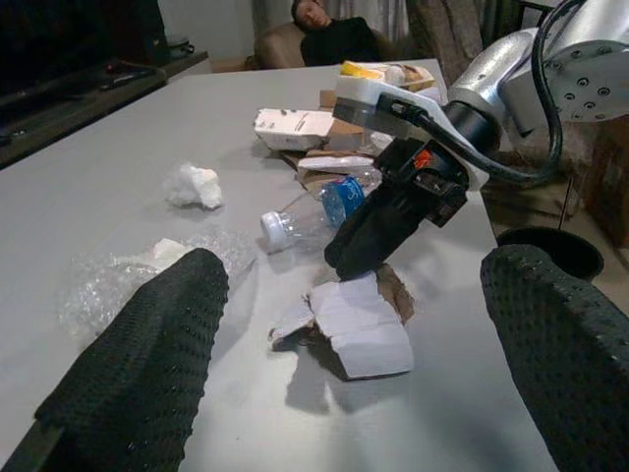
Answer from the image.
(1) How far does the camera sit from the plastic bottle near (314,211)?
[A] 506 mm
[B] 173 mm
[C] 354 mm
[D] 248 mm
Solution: [C] 354 mm
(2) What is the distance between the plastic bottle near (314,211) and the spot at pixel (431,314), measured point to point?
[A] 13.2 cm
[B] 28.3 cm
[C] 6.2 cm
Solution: [A] 13.2 cm
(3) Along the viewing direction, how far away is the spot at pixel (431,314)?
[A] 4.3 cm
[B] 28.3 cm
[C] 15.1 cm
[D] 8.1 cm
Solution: [B] 28.3 cm
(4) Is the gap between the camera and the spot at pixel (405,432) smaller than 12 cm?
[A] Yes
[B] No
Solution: [B] No
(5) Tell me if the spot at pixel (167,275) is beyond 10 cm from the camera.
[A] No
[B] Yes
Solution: [A] No
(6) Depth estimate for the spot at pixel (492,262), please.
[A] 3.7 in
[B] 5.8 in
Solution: [A] 3.7 in
